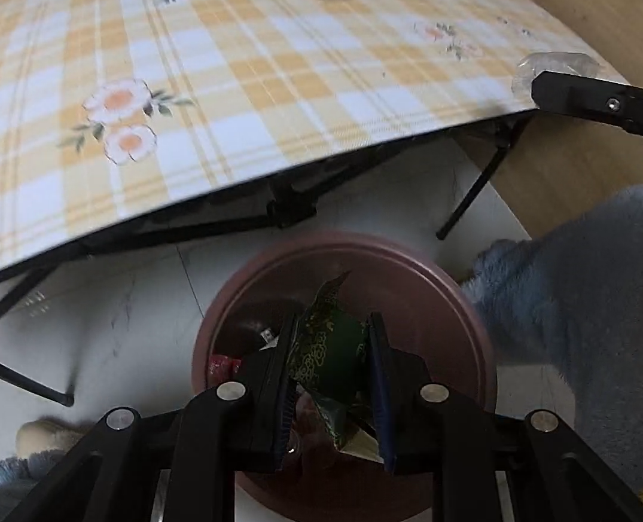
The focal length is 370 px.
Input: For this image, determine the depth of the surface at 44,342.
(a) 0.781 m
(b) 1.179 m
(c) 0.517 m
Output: (c) 0.517 m
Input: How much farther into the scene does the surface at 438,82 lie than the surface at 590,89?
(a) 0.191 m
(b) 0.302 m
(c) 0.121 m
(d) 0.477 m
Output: (c) 0.121 m
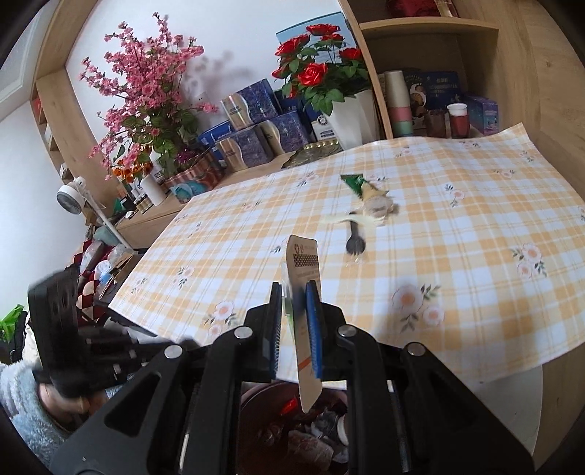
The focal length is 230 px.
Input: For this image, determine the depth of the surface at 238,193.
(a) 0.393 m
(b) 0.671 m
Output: (b) 0.671 m
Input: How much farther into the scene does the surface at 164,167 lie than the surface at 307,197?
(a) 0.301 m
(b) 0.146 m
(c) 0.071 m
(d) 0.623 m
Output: (d) 0.623 m
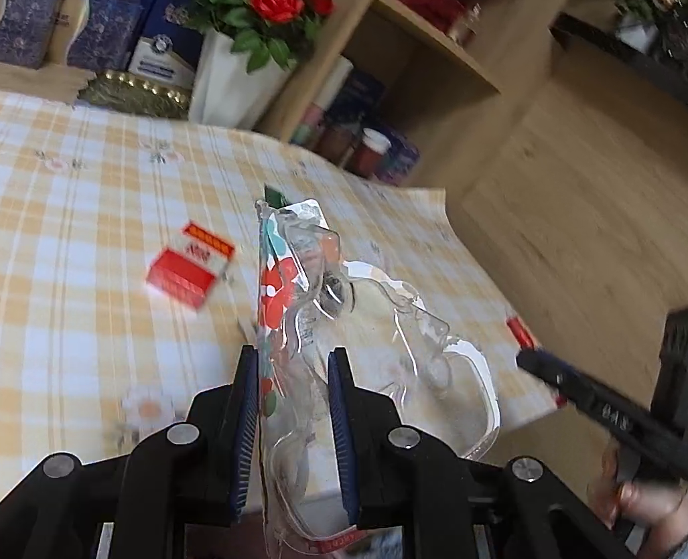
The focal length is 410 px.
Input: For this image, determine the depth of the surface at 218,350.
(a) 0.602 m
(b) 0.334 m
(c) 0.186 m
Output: (b) 0.334 m
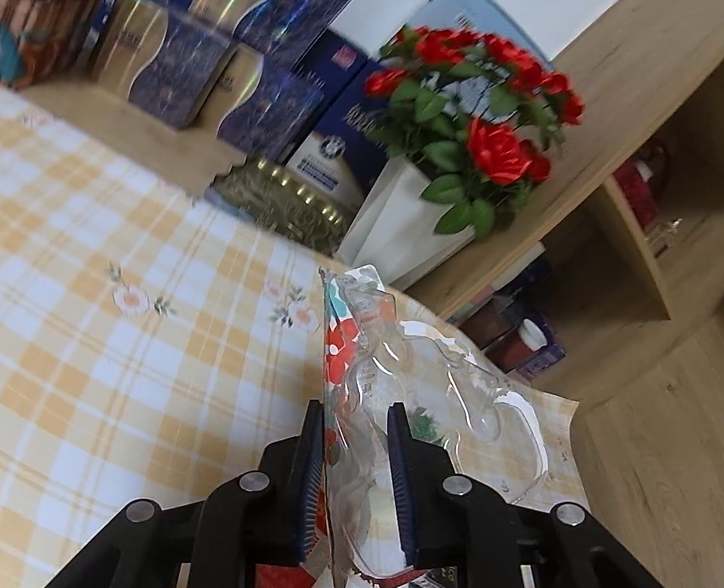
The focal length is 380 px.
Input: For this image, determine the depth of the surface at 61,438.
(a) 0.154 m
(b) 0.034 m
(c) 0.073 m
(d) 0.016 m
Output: (a) 0.154 m
